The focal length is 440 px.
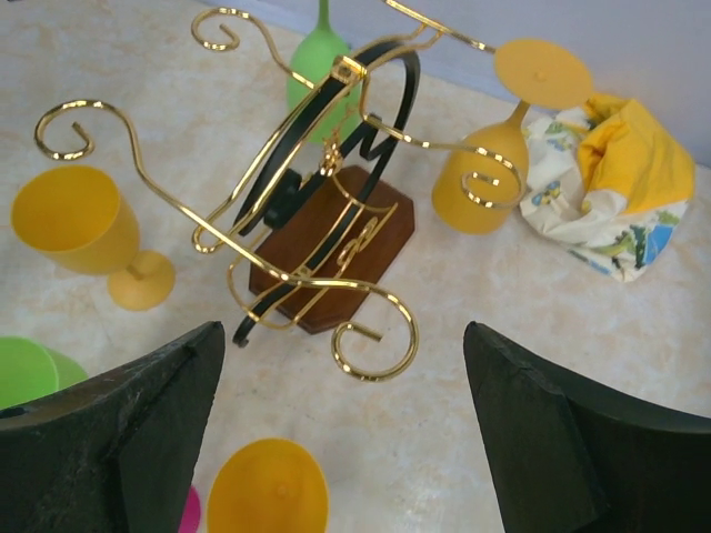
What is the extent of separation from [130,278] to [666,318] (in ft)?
2.13

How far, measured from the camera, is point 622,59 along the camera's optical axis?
22.39 inches

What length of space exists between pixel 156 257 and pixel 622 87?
2.165 feet

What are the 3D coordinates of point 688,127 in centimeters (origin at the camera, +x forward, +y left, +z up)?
(61.9, -47.9, 20.6)

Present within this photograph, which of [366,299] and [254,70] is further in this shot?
[254,70]

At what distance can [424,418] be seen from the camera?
0.47 metres

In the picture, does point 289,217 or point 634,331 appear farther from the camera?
point 634,331

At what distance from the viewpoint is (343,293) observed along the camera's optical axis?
0.50m

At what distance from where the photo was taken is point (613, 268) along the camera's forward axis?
0.55 m

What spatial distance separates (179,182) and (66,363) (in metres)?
0.30

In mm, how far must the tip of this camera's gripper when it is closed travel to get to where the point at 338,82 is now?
171

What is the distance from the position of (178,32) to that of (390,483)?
2.236ft

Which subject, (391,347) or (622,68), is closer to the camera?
(391,347)

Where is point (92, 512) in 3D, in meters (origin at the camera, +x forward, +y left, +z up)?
(0.073, 0.044, -0.041)

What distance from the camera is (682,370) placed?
514mm

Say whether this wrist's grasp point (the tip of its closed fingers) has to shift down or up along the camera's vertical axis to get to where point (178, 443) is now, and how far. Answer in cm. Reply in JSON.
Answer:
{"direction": "down", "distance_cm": 2.3}

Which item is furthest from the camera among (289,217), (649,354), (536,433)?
(649,354)

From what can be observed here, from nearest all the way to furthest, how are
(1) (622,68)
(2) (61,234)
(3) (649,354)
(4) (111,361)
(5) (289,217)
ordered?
(5) (289,217) → (2) (61,234) → (4) (111,361) → (3) (649,354) → (1) (622,68)

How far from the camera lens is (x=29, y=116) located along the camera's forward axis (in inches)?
22.48

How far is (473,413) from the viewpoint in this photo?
47.6 cm

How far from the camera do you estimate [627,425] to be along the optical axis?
0.06 meters

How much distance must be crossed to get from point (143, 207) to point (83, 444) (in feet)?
1.72

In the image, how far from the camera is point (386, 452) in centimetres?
45.4

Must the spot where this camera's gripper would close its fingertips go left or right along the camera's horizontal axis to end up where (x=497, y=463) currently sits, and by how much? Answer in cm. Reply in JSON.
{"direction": "right", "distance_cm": 4.2}

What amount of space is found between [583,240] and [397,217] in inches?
8.89

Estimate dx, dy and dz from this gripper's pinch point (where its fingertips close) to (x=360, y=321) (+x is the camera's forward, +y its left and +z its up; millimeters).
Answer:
(355, -10, -39)

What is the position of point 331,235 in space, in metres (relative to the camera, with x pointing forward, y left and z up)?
(0.507, 0.028, 0.040)
